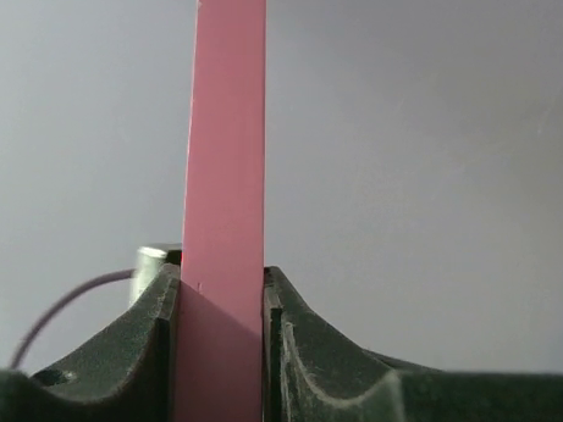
So which is further, the surface at (404, 133) or the surface at (9, 354)? It's the surface at (9, 354).
What depth does the camera see the surface at (337, 179) at? [centimetres] Roughly 59.5 cm from the viewpoint.
How far do you reckon the surface at (404, 133) is from the surface at (172, 90)? [centimetres] It's about 25.5 cm.
Nearer to camera: the surface at (224, 244), or the surface at (172, 90)? It looks like the surface at (224, 244) is nearer.
What's the distance to the surface at (340, 231) from the camera position? [centimetres] Estimated at 61.0 cm.
How far from the camera would you say the surface at (441, 262) is? [centimetres] 60.9 cm.
what is distance between the surface at (441, 262) and the surface at (340, 231)
[centimetres] Just about 11.7 cm.
